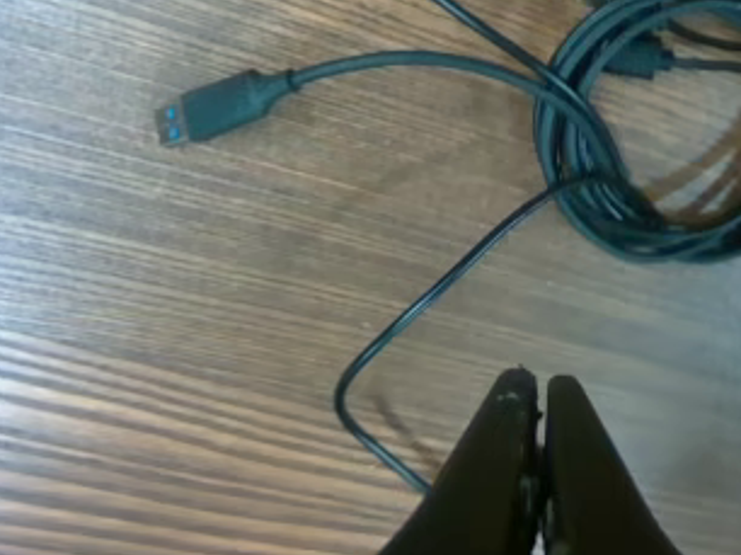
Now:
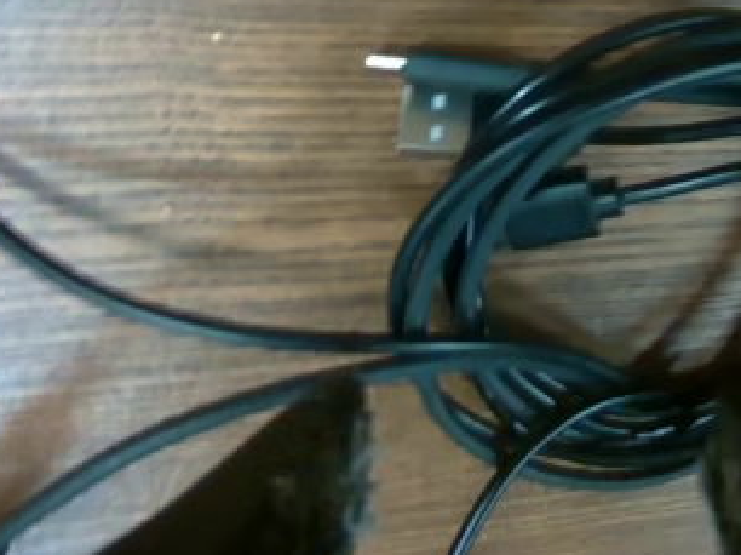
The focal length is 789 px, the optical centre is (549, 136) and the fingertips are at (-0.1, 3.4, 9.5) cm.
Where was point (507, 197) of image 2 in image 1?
[620, 36]
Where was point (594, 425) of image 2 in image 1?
[605, 202]
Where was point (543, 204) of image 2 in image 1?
[635, 50]
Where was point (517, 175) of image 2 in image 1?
[629, 24]
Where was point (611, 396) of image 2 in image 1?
[616, 185]
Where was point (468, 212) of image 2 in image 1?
[600, 34]
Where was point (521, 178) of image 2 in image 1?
[630, 27]
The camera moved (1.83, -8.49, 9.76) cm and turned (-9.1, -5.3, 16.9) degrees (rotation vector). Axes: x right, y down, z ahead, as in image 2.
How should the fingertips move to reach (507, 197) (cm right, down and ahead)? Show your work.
Same point in image 1: (620, 36)
Lens distortion: small
Corrected for the turn = (620, 36) rotated by (9.1, 5.3, -16.9) degrees = (645, -124)
Disparity in y = -124 - 197 = -321 px
Pixels from centre = -124 - 136 = -260 px
Depth = (focal length * move down - pixels from centre * move ahead) / disparity = (789 * (-8.49) - (-260) * 9.76) / (-321) = (-6698.61 - (-2537.6)) / (-321) = -4161.01 / (-321) = 13.0 cm
Right of the camera = (x - centre x) * depth / focal length = (507 - 549) * 13.0 / 789 = -0.7 cm
Down from the camera = (y - centre y) * depth / focal length = (197 - 136) * 13.0 / 789 = 1.0 cm
From the fingertips = (right, down, depth) - fingertips = (-0.7, 1.0, 13.0) - (-0.1, 3.4, 9.5) = (-0.6, -2.4, 3.5) cm
Would closing now pinch that exact spot? no
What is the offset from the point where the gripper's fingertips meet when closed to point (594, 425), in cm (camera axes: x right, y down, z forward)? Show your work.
Same point in image 1: (605, 202)
Lens distortion: small
Corrected for the turn = (605, 202) rotated by (9.1, 5.3, -16.9) degrees = (677, 48)
Disparity in y = 48 - 425 = -377 px
Pixels from centre = 48 - 136 = -88 px
Depth = (focal length * move down - pixels from centre * move ahead) / disparity = (789 * (-8.49) - (-88) * 9.76) / (-377) = (-6698.61 - (-858.88)) / (-377) = -5839.73 / (-377) = 15.5 cm
Right of the camera = (x - centre x) * depth / focal length = (594 - 549) * 15.5 / 789 = 0.9 cm
Down from the camera = (y - centre y) * depth / focal length = (425 - 136) * 15.5 / 789 = 5.7 cm
From the fingertips = (right, down, depth) - fingertips = (0.9, 5.7, 15.5) - (-0.1, 3.4, 9.5) = (1.0, 2.3, 6.0) cm
Would closing now pinch that exact spot? no
